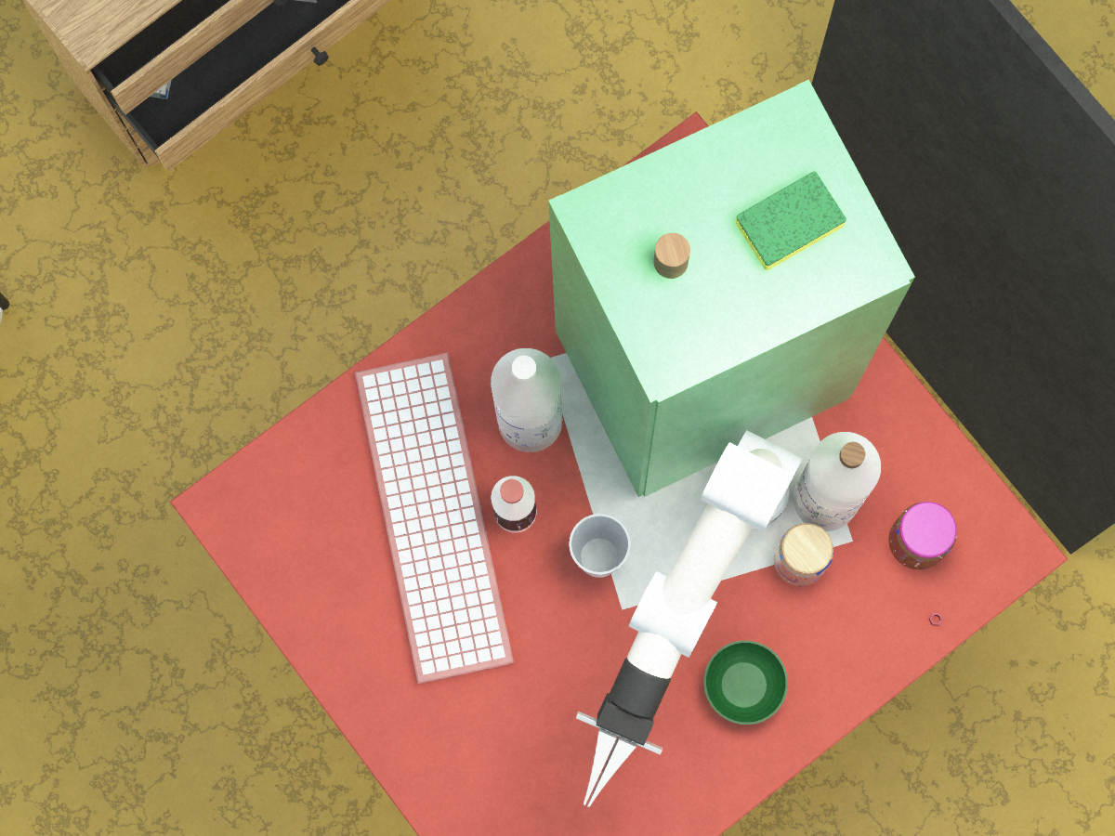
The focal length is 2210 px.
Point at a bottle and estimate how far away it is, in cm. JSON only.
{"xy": [514, 503], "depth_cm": 284.5}
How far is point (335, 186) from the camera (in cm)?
407.4
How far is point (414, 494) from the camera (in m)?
2.980
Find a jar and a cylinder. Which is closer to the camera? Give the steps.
Jar: at (803, 555), depth: about 286.2 cm
Cylinder: at (672, 255), depth: about 240.2 cm
Depths: 240.2 < 286.2
Answer: cylinder
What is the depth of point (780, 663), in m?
2.901
